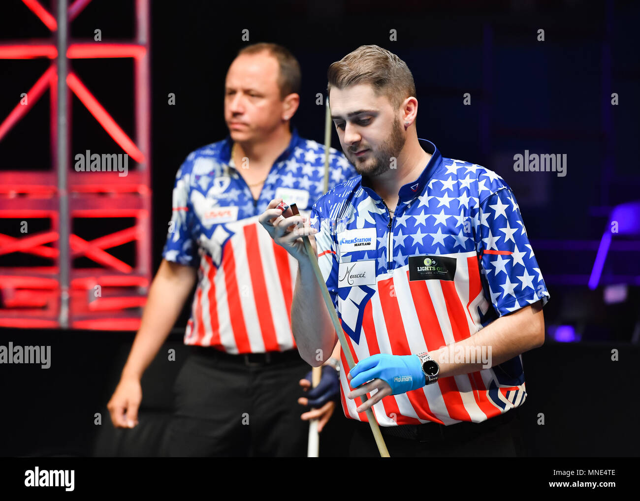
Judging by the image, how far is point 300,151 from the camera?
2.80 m

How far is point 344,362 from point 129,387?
1199 millimetres

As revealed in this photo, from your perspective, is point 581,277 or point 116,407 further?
point 581,277

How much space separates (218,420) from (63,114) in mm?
1668

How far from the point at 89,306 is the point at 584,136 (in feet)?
8.24

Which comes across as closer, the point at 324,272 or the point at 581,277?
the point at 324,272

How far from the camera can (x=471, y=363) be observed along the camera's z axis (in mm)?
1685

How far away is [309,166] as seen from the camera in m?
2.74

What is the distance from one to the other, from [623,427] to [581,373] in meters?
0.26

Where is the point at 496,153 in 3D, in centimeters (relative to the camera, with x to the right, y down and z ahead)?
(80, -44, 316)

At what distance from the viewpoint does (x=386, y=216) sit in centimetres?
184

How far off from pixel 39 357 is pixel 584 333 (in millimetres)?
2556

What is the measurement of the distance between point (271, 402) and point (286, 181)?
34.0 inches

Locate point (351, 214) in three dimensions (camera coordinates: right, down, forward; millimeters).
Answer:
(87, -99, 1894)

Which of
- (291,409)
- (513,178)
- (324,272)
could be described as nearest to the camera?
(324,272)

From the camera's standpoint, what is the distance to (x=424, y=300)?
179cm

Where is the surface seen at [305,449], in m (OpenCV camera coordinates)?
(-0.06, 0.76, 2.65)

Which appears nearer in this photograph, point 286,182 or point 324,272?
point 324,272

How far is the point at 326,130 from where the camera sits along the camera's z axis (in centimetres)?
260

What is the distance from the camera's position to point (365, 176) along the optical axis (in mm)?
1877

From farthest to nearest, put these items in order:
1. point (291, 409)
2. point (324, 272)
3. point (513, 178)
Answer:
point (513, 178) > point (291, 409) > point (324, 272)

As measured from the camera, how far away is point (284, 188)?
2707 mm

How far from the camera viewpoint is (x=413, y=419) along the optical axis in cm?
180
